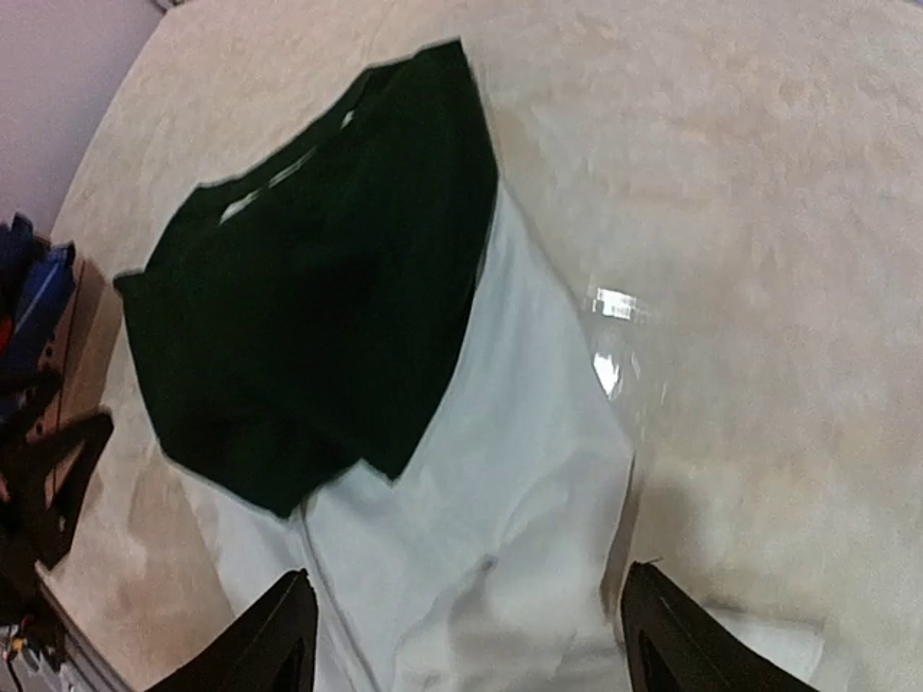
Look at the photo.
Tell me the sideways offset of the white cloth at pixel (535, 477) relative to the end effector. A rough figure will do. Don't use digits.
right three centimetres
